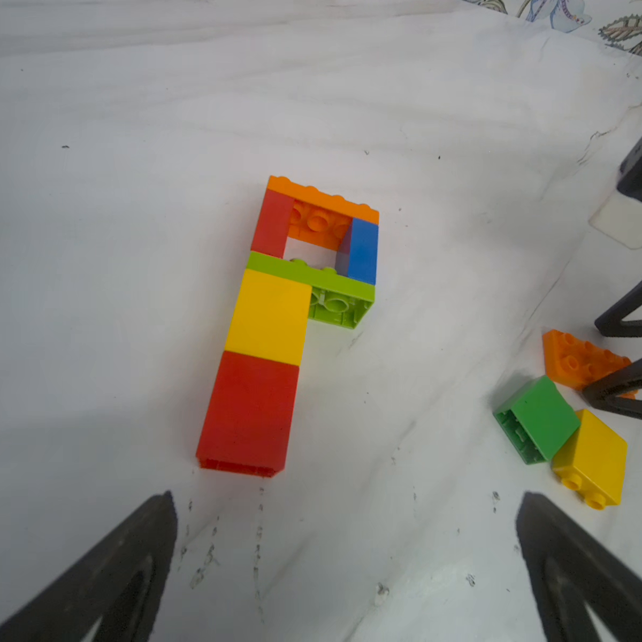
Query: How far in the gripper's pointing direction does the long orange brick lie beyond the fingertips? Report lengths in inches.
Result: ~5 in.
Query: How far left/right must the TCP travel to sit in line with the long orange brick? Report lengths in inches.
Result: 6 in to the right.
Query: Along the approach axis only, how far from the fingertips to the lego letter? Report lengths in inches.
Result: ~3 in.
Query: How far does the lego letter sit to either side of the jaws? Report lengths in inches.
Result: 1 in to the left.
